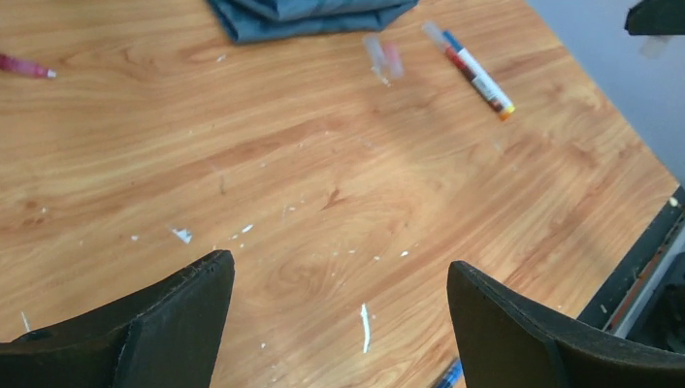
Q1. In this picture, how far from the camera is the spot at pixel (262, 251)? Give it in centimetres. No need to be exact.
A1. 28

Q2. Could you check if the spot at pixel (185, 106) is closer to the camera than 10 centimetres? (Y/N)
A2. N

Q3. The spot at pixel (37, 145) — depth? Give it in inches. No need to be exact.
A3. 10

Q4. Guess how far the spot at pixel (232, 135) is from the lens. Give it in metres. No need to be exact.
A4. 0.32

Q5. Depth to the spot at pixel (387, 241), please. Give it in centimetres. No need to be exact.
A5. 33

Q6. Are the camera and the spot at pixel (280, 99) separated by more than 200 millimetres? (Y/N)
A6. Y

